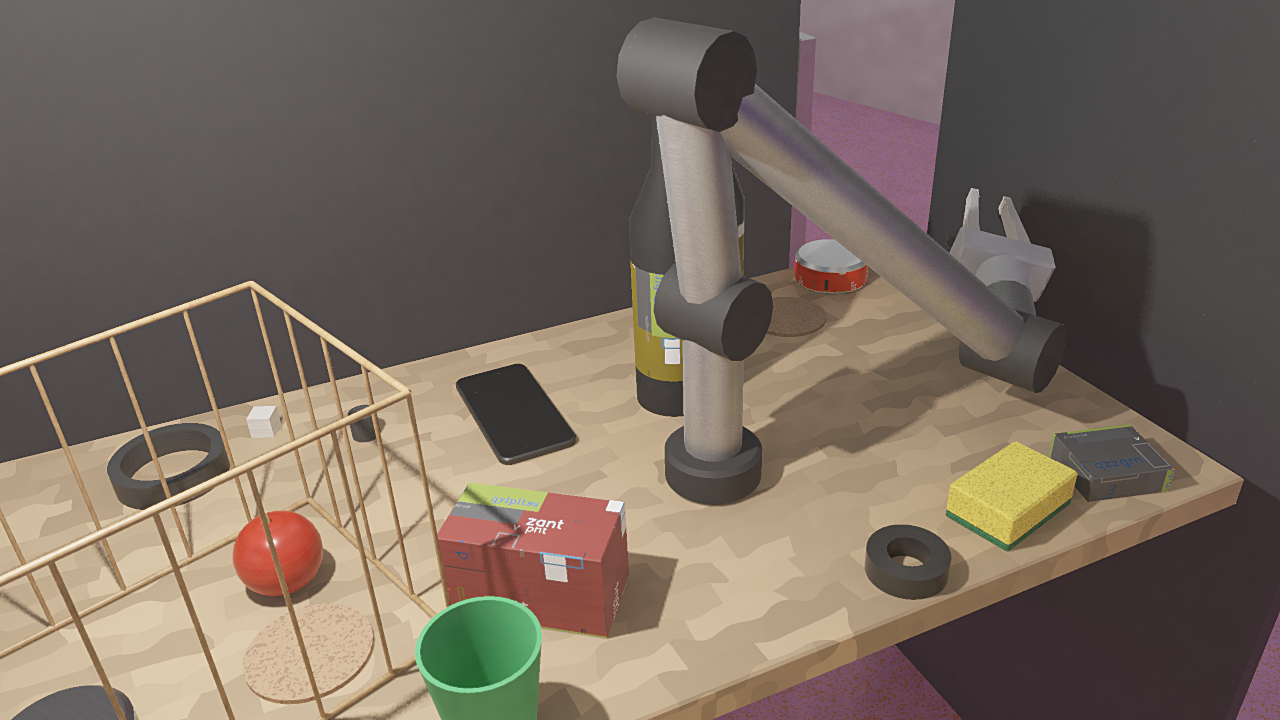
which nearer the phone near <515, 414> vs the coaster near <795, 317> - The phone
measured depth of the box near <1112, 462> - 821 mm
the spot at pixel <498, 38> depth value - 1138 mm
